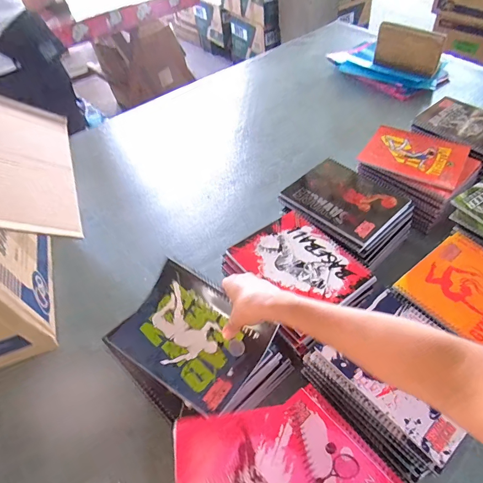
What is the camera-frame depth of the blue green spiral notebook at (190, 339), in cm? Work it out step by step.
Edge pixels: (113, 328), (222, 410)
Actual size parallel to the image plane ≈ 18.8 cm
Apparent size = √((222 - 113)² + (410 - 328)²) = 136 px
Focal length ≈ 350 px
Distance from the camera = focal length × actual size / apparent size = 350 × 18.8 / 136 = 48.4 cm
